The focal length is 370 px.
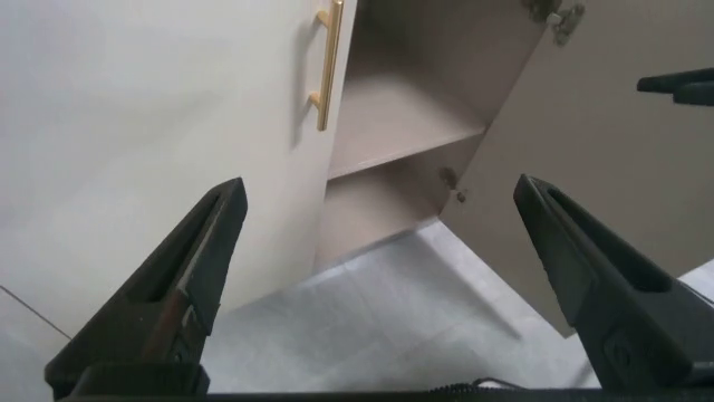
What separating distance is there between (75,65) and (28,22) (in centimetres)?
2.7

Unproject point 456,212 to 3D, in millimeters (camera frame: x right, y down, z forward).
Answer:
(238, 17, 850)

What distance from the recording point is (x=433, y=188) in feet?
2.951

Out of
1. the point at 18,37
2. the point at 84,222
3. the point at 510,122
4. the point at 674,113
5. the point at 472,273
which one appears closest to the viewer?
the point at 18,37

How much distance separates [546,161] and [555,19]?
22.7cm

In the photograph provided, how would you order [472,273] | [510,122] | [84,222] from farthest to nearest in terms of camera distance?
1. [472,273]
2. [510,122]
3. [84,222]

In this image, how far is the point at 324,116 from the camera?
35.3cm

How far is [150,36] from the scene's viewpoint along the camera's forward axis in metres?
0.221

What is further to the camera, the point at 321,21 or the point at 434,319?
the point at 434,319

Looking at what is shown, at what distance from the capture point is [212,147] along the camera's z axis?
306 mm

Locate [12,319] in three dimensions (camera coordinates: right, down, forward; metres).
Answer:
(-0.295, 0.099, 0.307)

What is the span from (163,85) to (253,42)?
7.0cm

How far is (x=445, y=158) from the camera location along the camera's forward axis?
826 mm

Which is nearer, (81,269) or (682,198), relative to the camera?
(81,269)

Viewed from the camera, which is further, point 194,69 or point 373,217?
point 373,217

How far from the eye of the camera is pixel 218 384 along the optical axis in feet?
2.246

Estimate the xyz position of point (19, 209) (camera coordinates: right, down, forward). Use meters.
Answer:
(-0.234, 0.003, 0.249)

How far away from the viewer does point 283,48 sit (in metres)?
0.279

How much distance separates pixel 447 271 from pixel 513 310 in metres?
0.188

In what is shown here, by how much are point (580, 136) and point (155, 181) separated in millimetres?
596

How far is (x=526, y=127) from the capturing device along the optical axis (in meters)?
0.635

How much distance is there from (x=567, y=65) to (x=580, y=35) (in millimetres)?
43

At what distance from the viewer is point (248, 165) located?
0.345 meters
